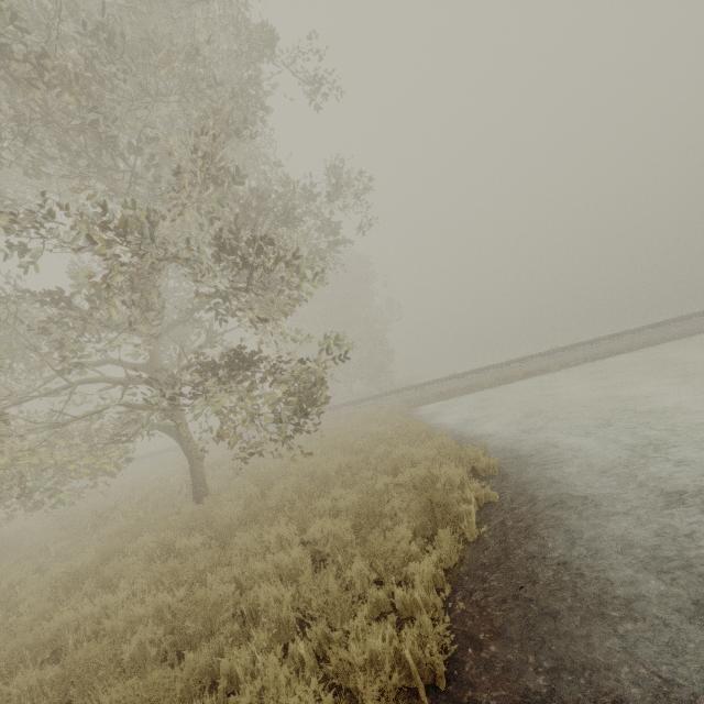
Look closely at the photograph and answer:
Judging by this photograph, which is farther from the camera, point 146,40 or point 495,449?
point 495,449

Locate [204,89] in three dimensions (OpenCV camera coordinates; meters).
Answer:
(-2.88, -5.11, 6.86)

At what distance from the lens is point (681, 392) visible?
34.7ft

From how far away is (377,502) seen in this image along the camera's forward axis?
20.4 feet

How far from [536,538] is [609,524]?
99cm

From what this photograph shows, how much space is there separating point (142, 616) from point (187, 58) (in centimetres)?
879

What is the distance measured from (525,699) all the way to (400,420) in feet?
38.8

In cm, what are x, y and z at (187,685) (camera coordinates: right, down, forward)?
(-153, 310, 327)

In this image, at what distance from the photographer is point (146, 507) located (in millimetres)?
9617

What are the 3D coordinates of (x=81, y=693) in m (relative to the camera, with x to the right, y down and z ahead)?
(-2.56, 3.24, 3.34)

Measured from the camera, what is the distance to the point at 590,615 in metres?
3.37

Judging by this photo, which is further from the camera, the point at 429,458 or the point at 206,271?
the point at 429,458

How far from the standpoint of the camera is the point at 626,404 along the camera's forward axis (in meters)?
10.6

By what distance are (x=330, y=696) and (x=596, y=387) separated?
50.9 feet

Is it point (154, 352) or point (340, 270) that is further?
point (340, 270)

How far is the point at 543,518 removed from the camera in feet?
17.1

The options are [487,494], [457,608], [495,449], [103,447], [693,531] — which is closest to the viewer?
[457,608]

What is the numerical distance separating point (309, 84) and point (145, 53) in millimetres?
3818

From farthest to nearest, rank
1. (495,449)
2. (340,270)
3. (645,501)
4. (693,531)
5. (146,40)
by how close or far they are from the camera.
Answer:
(340,270)
(495,449)
(146,40)
(645,501)
(693,531)

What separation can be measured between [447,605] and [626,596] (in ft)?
5.80

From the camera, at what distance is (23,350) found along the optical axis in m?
10.4

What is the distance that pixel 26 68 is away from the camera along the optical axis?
4.89 metres

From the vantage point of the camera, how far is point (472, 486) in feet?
20.8
